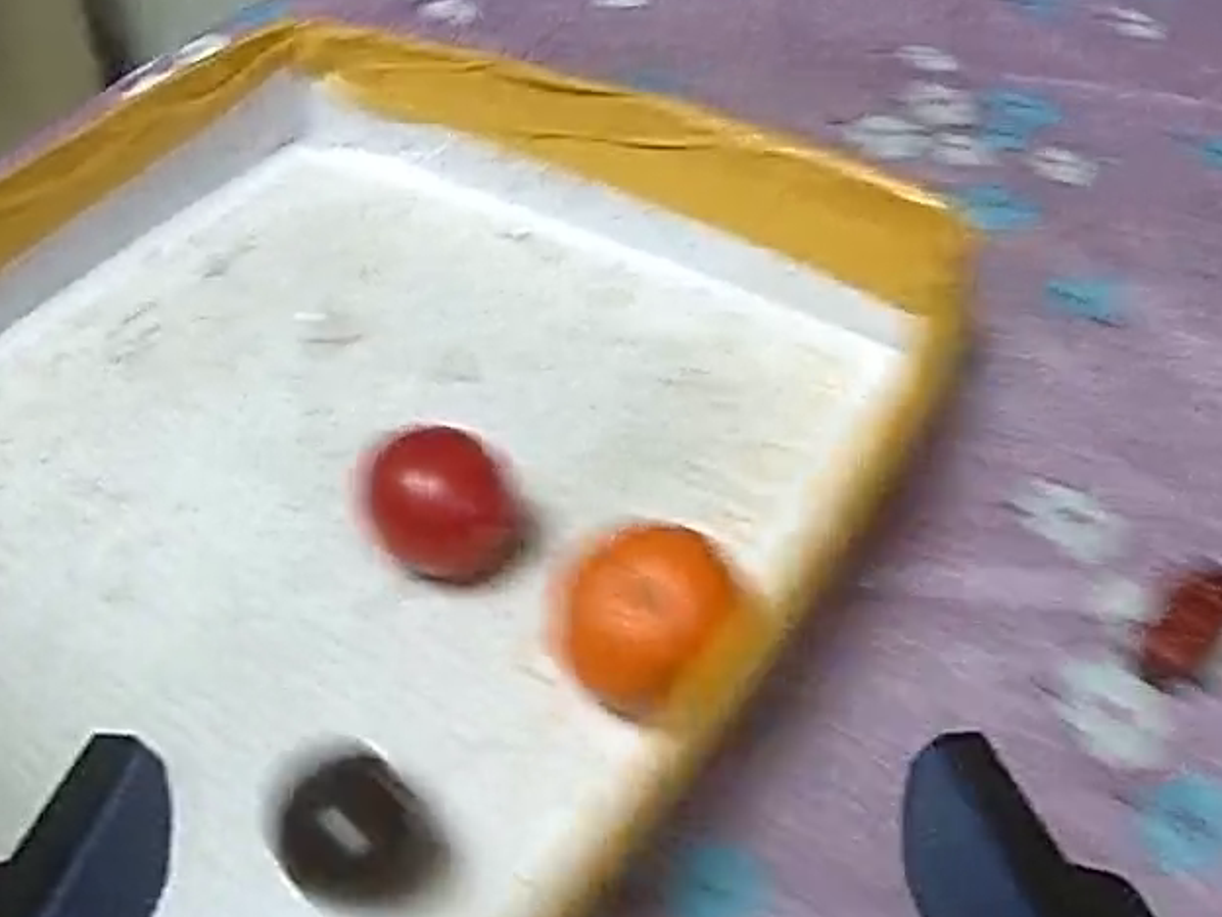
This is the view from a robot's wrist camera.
Q: To centre the dark fruit at (353, 825) in view, should the wrist camera pan left or right?
[A] right
[B] left
A: B
Q: After flipping this image so top swaps with bottom, is the dark fruit at (353, 825) on the left or right?
[A] left
[B] right
A: A
Q: If this image were a map with north pointing up, which of the dark fruit at (353, 825) or the red fruit at (437, 502) would lie further north?
[A] the red fruit
[B] the dark fruit
A: A
